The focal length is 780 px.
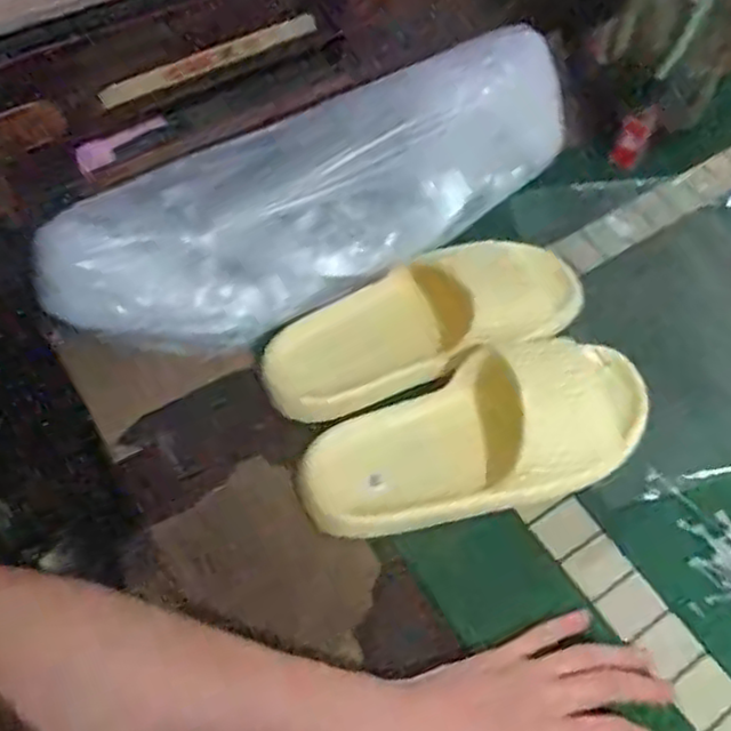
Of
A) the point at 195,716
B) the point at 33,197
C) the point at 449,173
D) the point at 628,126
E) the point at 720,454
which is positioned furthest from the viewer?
the point at 628,126

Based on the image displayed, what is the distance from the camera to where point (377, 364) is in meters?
0.567

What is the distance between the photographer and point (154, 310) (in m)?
0.569

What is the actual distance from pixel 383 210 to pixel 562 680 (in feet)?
1.147

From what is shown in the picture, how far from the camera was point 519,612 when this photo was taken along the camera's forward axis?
0.497m

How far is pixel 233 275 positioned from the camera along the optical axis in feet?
1.910

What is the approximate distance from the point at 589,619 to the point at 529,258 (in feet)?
0.845

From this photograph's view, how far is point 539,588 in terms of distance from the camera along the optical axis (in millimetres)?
505

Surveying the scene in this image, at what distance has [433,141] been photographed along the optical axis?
600 millimetres

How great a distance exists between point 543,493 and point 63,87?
388 millimetres

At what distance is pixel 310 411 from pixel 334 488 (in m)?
0.069

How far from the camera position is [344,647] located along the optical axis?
49.6 centimetres

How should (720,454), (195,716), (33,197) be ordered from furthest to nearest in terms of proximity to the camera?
(720,454) → (33,197) → (195,716)

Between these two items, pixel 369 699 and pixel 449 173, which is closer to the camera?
pixel 369 699

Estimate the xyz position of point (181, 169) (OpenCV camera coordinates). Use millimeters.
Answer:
(-125, -133, 531)

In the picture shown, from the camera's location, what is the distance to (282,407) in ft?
1.825

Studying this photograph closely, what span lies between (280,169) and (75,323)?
0.601ft

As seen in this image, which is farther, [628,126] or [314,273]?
[628,126]

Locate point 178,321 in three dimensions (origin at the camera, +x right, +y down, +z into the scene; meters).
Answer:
(-0.137, -0.032, 0.578)

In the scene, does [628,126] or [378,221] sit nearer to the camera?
[378,221]

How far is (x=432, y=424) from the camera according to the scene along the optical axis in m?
0.531

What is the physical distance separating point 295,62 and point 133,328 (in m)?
0.222

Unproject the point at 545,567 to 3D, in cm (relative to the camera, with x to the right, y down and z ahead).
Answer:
(11.7, 13.1, 51.2)
